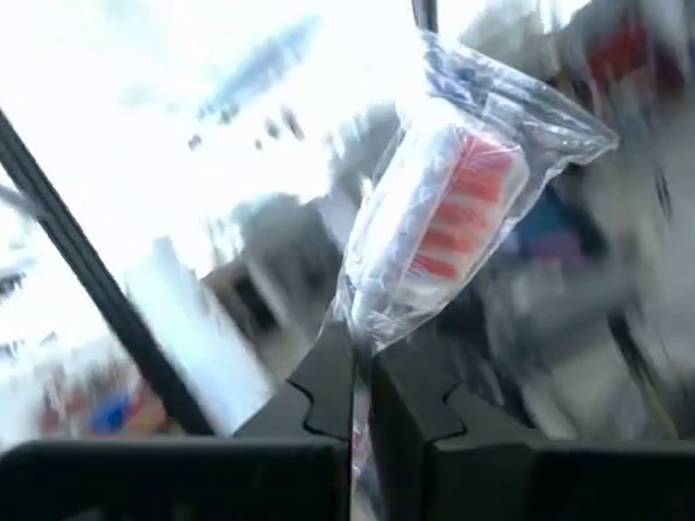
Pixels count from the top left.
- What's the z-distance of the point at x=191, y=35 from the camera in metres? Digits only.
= 3.27
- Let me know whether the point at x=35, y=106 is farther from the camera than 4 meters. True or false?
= False
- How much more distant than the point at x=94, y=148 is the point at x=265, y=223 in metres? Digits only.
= 0.74
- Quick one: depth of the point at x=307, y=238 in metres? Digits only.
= 3.86
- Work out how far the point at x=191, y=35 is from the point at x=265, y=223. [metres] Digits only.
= 1.49
